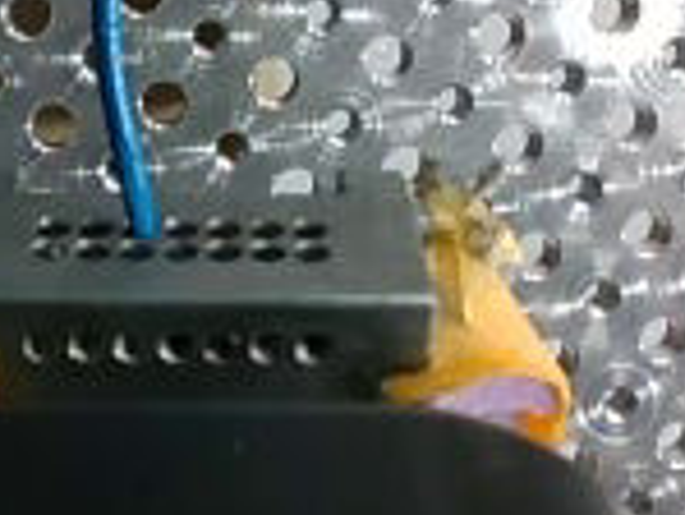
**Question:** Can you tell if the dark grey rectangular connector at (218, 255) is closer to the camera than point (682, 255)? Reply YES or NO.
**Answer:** YES

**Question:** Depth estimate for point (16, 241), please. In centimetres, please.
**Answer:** 12.2cm

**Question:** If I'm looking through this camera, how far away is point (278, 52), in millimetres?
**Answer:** 239mm

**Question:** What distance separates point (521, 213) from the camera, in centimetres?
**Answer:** 25.2cm

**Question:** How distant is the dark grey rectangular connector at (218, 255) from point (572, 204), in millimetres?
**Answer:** 141mm

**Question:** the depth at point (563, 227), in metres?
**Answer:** 0.254m

